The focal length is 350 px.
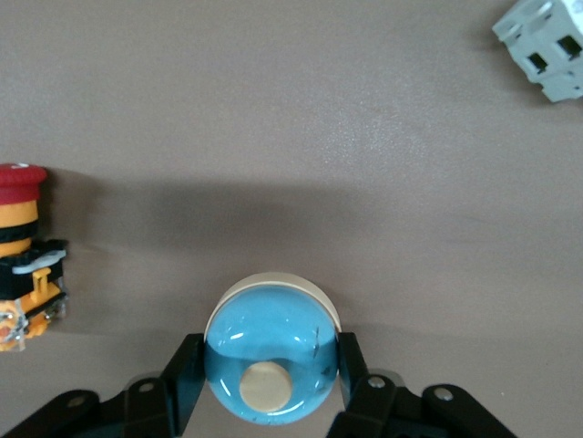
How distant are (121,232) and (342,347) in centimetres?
11.2

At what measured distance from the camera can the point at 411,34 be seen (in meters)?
0.148

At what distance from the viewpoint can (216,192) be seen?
0.161 m

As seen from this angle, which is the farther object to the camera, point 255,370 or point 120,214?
point 120,214

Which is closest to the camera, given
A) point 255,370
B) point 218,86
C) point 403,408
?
point 403,408

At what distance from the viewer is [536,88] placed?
0.150 meters

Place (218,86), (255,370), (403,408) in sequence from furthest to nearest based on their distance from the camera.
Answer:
(218,86), (255,370), (403,408)

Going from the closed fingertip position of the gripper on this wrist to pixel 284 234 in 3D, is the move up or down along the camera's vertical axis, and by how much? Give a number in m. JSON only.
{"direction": "up", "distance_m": 0.053}

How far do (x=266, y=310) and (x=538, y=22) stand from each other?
14.7cm

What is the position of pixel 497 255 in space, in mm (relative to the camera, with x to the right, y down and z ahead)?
(94, 16, 161)

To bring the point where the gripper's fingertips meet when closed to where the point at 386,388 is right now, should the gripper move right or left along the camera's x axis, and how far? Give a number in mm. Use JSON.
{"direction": "right", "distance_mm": 40}

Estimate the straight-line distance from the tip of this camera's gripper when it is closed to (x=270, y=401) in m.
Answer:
0.033

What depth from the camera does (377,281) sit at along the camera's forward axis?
0.538 ft

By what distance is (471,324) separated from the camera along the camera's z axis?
0.166 meters

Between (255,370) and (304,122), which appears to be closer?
(255,370)

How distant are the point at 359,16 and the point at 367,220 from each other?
0.087 m

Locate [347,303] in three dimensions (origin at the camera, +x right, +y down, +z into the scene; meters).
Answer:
(0.025, 0.039, 0.166)

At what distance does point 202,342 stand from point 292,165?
0.086m

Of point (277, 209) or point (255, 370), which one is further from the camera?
point (277, 209)

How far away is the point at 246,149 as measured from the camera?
6.19 inches

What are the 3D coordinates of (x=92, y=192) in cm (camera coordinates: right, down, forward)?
(-9.3, -1.3, 16.2)

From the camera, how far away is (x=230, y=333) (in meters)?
0.141

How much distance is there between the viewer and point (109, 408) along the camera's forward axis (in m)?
0.109

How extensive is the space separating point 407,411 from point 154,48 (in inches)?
6.67

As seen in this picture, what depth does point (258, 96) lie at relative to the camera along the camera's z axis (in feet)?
0.505

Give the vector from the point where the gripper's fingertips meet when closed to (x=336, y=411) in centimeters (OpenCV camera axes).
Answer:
(3.2, 3.5, 1.0)

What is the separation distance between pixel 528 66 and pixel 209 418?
0.712 ft
